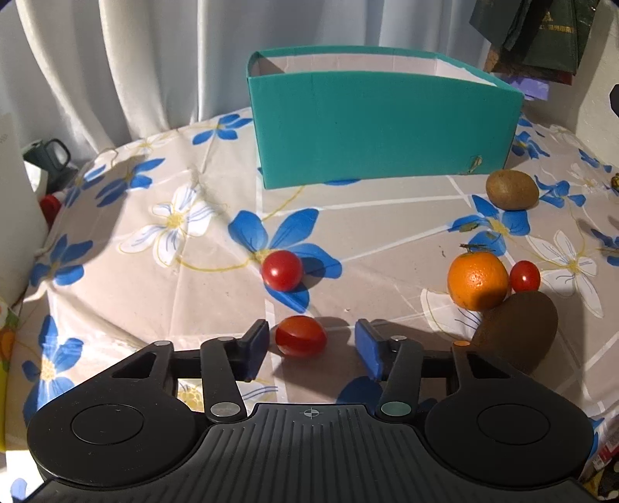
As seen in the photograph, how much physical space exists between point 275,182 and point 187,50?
291mm

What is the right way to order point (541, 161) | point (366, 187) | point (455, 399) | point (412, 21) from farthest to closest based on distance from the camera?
point (412, 21), point (541, 161), point (366, 187), point (455, 399)

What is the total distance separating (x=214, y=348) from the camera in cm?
9.2

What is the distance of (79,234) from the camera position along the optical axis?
0.812 ft

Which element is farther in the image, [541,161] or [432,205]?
[541,161]

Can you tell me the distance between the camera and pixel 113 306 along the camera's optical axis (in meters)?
0.185

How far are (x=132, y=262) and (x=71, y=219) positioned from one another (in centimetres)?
16.4

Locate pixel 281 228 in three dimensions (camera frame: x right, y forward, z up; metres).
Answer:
(-0.023, 0.232, 0.021)

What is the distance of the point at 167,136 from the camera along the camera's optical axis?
1.293 feet

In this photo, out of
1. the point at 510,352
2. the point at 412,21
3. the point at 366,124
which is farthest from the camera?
the point at 412,21

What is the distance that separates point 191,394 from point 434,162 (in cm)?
29.1

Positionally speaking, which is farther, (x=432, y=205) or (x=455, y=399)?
(x=432, y=205)

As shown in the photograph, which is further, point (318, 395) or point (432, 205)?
point (432, 205)

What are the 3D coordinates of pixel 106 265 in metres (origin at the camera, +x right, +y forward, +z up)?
(-0.183, 0.214, -0.009)

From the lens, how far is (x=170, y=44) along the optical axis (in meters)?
0.306

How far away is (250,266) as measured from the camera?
0.206 m

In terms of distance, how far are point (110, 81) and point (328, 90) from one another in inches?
14.81

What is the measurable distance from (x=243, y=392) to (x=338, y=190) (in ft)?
0.628

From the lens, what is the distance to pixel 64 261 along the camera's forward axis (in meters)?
0.220

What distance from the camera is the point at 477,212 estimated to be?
23.9 cm

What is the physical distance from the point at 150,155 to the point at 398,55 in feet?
1.300

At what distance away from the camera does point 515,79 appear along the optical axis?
1.221 feet

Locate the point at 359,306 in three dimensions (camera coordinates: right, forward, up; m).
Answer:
(0.031, 0.180, -0.032)
